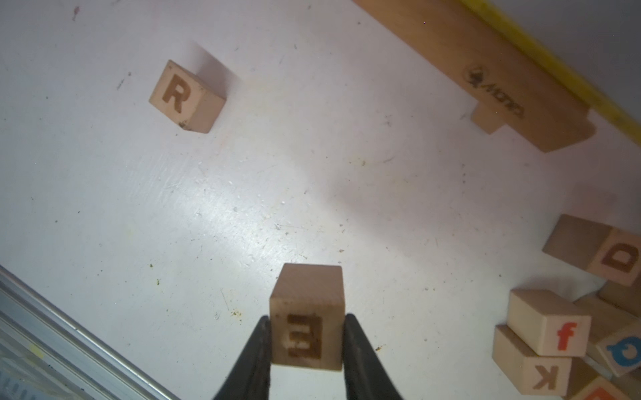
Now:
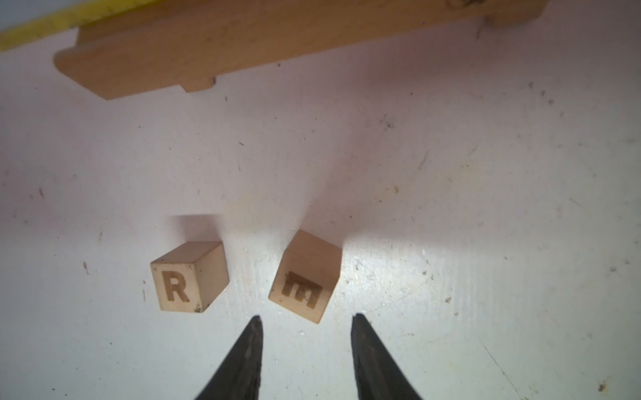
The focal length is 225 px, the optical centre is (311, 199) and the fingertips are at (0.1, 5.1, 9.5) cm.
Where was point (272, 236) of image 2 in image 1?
[266, 128]
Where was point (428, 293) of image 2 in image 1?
[333, 239]
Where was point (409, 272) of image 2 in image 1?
[333, 218]
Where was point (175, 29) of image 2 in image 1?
out of view
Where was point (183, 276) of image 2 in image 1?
[190, 92]
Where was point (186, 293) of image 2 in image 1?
[182, 106]
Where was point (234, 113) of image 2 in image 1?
[306, 22]
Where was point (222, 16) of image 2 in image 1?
out of view
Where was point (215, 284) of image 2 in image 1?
[202, 121]
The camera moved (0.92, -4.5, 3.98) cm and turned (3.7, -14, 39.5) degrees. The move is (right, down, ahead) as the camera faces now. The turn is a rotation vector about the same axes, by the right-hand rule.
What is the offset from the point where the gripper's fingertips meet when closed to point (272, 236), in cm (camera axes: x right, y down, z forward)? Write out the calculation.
Same point in image 1: (266, 128)
Lens distortion: small, but non-square pixels can throw off triangulation
Depth by eye ≈ 14.7 cm
Right of the camera ≈ -2.5 cm
Down from the camera ≈ 2.2 cm
Offset = (right, down, depth) − fingertips = (-2.5, 2.2, 14.7) − (0.1, 5.1, 9.5) = (-2.6, -2.9, 5.2) cm
Between the fingers? no
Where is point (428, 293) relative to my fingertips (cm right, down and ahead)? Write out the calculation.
Same point in image 1: (333, 239)
Lens distortion: small
Corrected for the turn = (333, 239) rotated by (-3.7, 14, -39.5) degrees = (415, 212)
Disparity in y = 212 − 293 = -81 px
Pixels from centre = 212 − 199 = 13 px
Depth = (focal length × move down − pixels from centre × move ahead) ÷ disparity = (225 × (-4.5) − 13 × 3.98) ÷ (-81) = (-1012.5 − 51.74) ÷ (-81) = -1064.24 ÷ (-81) = 13.1 cm
Right of the camera ≈ 6.8 cm
Down from the camera ≈ 5.1 cm
Offset = (right, down, depth) − fingertips = (6.8, 5.1, 13.1) − (0.1, 5.1, 9.5) = (6.7, 0.0, 3.6) cm
Between the fingers? no
